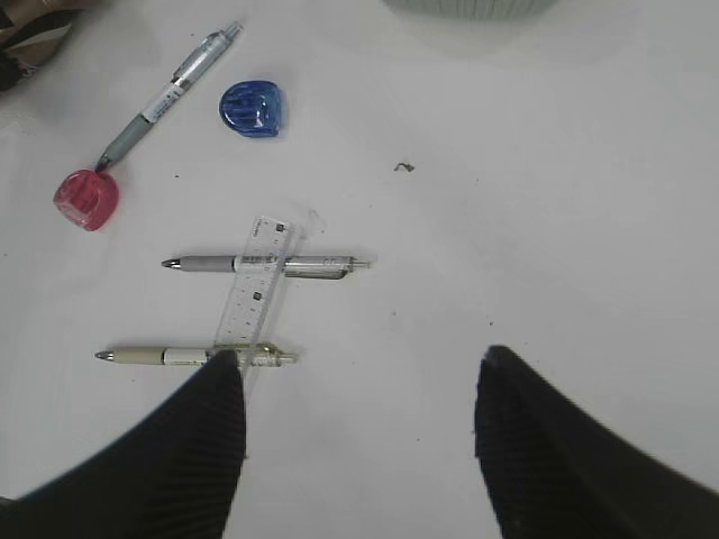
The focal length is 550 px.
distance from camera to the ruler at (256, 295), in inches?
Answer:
approximately 15.1 inches
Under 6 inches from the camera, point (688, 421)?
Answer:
no
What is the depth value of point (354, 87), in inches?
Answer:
approximately 15.2 inches
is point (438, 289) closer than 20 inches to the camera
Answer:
yes
